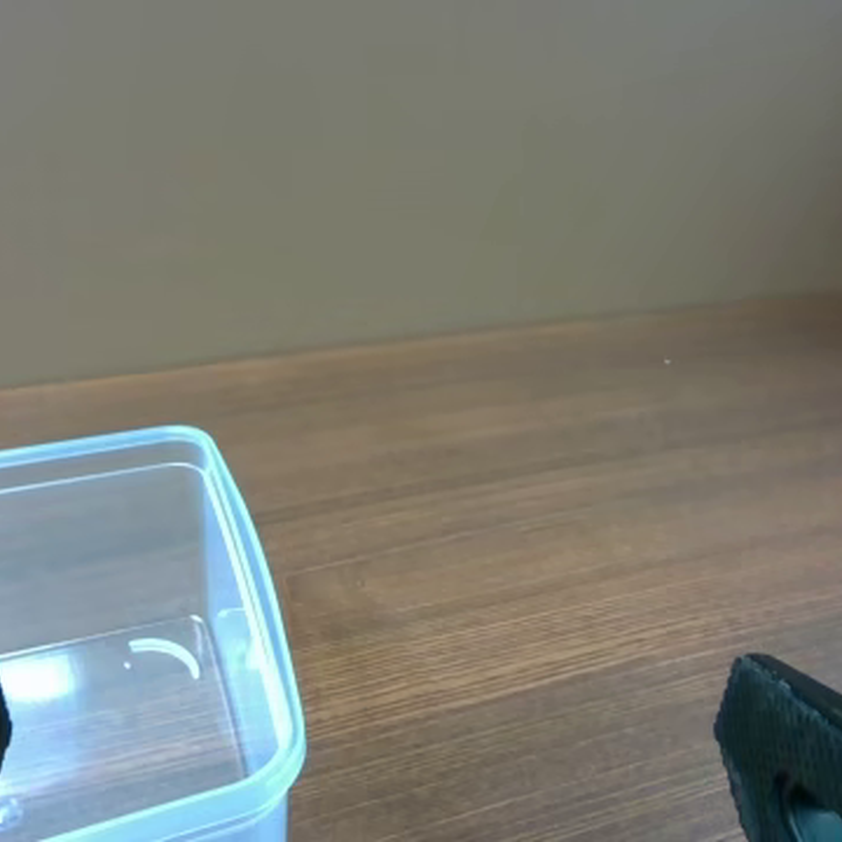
Sideways, where's the container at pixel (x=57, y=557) compared to the fingertips? No need to be exact.

13 cm left

Looking at this photo, what's the depth of the container? No need to be exact.

~32 cm

